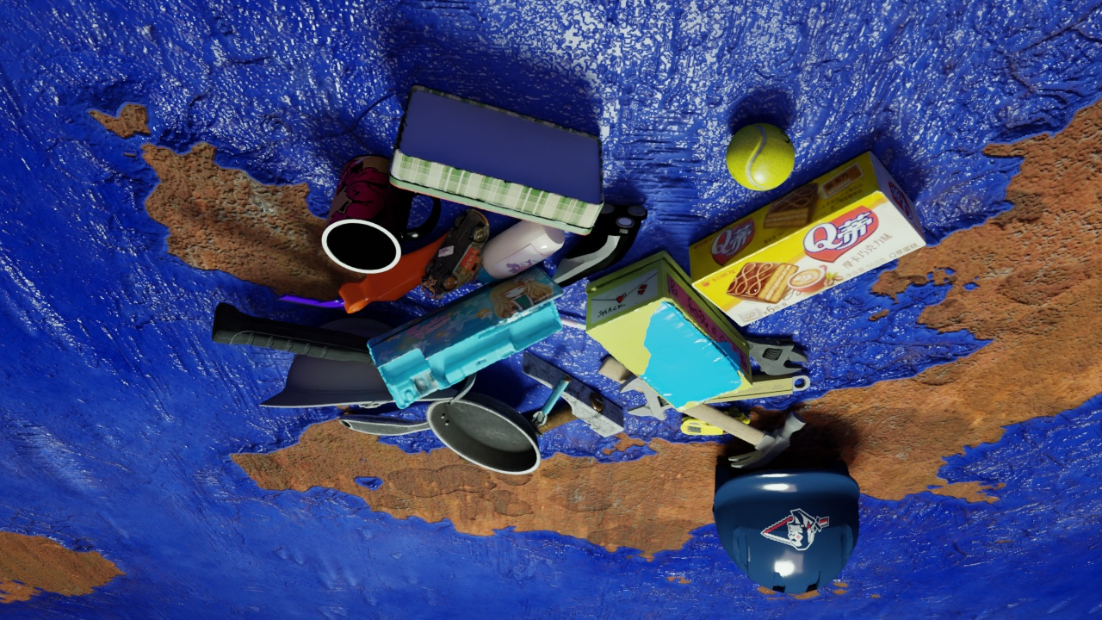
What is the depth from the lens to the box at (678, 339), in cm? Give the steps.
Opposite edges: (610, 273), (722, 395)
Actual size across the line of sight ≈ 21.0 cm
Size in the image = √((722 - 610)² + (395 - 273)²) = 166 px
Focal length ≈ 790 px
Distance from the camera = focal length × actual size / size in the image = 790 × 21.0 / 166 = 99.9 cm
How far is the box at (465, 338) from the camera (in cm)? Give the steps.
Opposite edges: (381, 376), (562, 291)
Actual size across the line of sight ≈ 23.4 cm
Size in the image = √((562 - 381)² + (376 - 291)²) = 200 px
Distance from the camera = focal length × actual size / size in the image = 790 × 23.4 / 200 = 92.4 cm
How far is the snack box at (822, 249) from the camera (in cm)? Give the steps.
Opposite edges: (705, 295), (907, 195)
Actual size across the line of sight ≈ 25.2 cm
Size in the image = √((907 - 705)² + (295 - 195)²) = 225 px
Distance from the camera = focal length × actual size / size in the image = 790 × 25.2 / 225 = 88.5 cm
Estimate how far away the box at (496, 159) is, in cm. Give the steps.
Opposite edges: (397, 135), (603, 192)
Actual size across the line of sight ≈ 20.9 cm
Size in the image = √((603 - 397)² + (192 - 135)²) = 214 px
Distance from the camera = focal length × actual size / size in the image = 790 × 20.9 / 214 = 77.2 cm
